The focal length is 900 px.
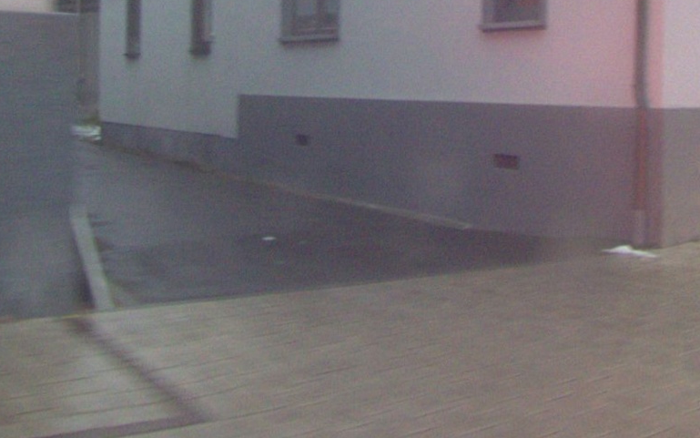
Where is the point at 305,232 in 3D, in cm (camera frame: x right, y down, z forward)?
(-44, 13, 915)

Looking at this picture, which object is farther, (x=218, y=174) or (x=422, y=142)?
(x=218, y=174)

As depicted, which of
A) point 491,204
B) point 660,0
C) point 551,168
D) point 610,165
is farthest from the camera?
point 491,204

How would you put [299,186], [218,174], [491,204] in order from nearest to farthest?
1. [491,204]
2. [299,186]
3. [218,174]

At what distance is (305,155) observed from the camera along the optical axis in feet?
45.0

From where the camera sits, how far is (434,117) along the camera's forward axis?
11.3 meters

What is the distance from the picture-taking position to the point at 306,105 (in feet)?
44.7

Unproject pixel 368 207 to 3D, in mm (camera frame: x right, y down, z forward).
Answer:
(234, -148, 11679)

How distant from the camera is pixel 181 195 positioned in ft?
39.2

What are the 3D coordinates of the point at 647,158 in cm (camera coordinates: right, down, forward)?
(286, -56, 877)

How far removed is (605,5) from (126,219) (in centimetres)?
557

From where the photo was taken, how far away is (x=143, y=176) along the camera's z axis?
45.8ft

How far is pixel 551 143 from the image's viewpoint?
9.79 metres

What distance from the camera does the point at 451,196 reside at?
11.2 meters

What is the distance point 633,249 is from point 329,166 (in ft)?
18.4

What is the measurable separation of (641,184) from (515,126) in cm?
179

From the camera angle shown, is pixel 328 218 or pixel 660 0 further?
pixel 328 218

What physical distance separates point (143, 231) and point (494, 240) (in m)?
3.57

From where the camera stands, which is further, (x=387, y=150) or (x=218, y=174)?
(x=218, y=174)

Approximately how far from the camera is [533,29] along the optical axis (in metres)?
9.99

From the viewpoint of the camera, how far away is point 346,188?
42.4 ft

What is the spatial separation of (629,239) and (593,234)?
52 cm

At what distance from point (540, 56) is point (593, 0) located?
915 millimetres
